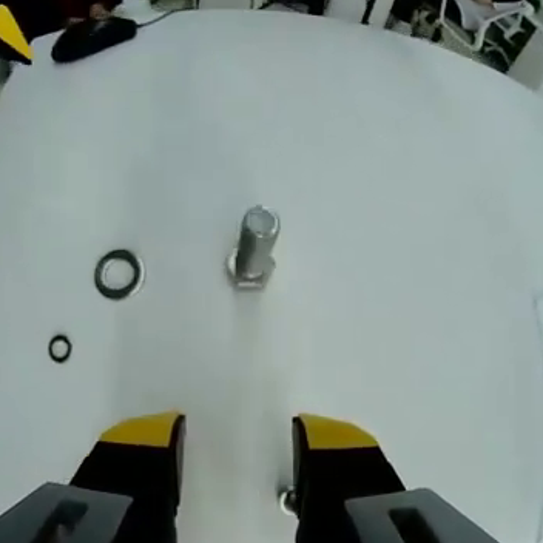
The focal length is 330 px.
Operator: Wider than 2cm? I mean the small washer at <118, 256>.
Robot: yes
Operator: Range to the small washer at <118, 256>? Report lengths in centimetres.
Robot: 22cm
